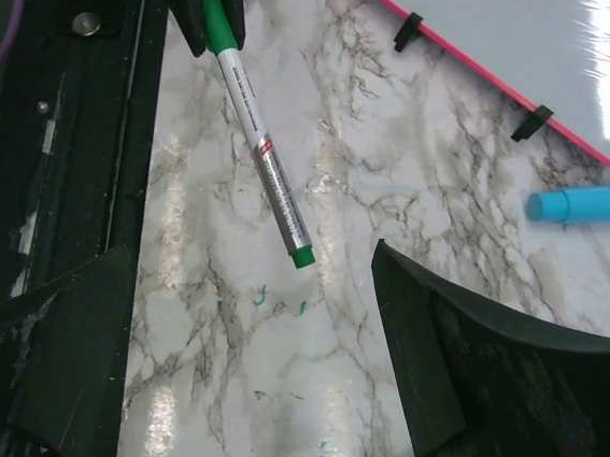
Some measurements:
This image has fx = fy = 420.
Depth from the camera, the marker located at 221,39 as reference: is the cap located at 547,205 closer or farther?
farther

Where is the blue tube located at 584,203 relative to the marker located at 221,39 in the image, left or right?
right

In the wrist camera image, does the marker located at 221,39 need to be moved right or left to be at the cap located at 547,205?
right

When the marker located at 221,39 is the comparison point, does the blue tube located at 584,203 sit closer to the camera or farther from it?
farther

